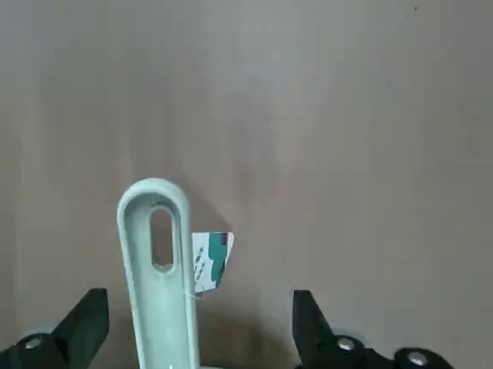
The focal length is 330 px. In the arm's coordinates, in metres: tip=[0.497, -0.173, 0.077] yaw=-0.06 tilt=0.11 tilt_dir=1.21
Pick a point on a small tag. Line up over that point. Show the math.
Small tag: pixel (212, 247)
Where the gripper would land: (206, 260)
Offset right in the image: about 0.004 m
Offset up in the image: about 0.008 m
Image right, in the arm's axes = (cos(yaw), sin(yaw)) = (cos(-0.06), sin(-0.06)) = (0.998, -0.060)
Image up, in the arm's axes = (-sin(yaw), cos(yaw)) = (0.060, 0.998)
Move = offset right * image right + offset up * image up = 0.004 * (0.998, -0.060) + 0.008 * (0.060, 0.998) = (0.004, 0.008) m
New position = tip + move = (0.497, -0.173) + (0.004, 0.008) = (0.501, -0.165) m
Length of the move = sqrt(0.004^2 + 0.008^2) = 0.009 m
Lined up already (within 0.02 m)? 0.009 < 0.02, so yes
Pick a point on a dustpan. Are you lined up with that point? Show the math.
Dustpan: pixel (160, 290)
Where the gripper would land: (206, 260)
Offset right in the image: about -0.025 m
Offset up in the image: about -0.005 m
Image right, in the arm's axes = (cos(yaw), sin(yaw)) = (cos(-0.06), sin(-0.06)) = (0.998, -0.060)
Image up, in the arm's axes = (-sin(yaw), cos(yaw)) = (0.060, 0.998)
Move = offset right * image right + offset up * image up = -0.025 * (0.998, -0.060) + (-0.005) * (0.060, 0.998) = (-0.025, -0.003) m
New position = tip + move = (0.497, -0.173) + (-0.025, -0.003) = (0.472, -0.176) m
Length of the move = sqrt((-0.025)^2 + (-0.003)^2) = 0.025 m
Lined up (within 0.02 m)? 0.025 >= 0.02, so no
